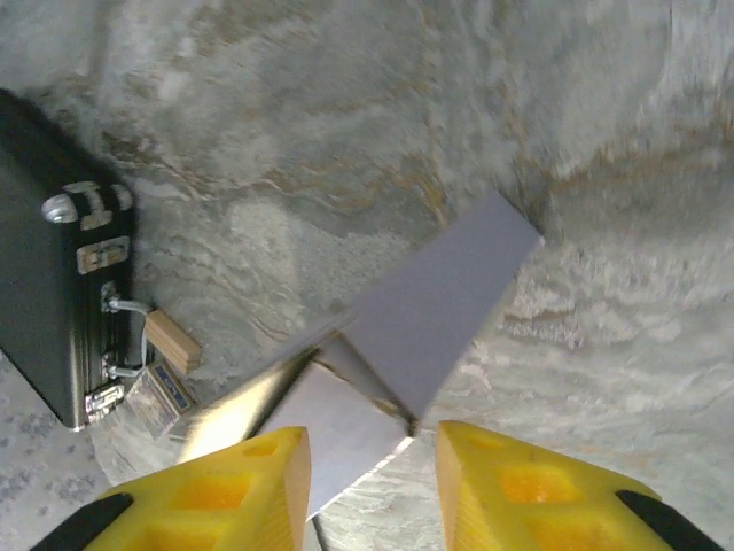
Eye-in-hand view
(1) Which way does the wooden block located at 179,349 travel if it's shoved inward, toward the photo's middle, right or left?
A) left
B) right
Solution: B
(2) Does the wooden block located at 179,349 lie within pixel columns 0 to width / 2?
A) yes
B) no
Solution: A
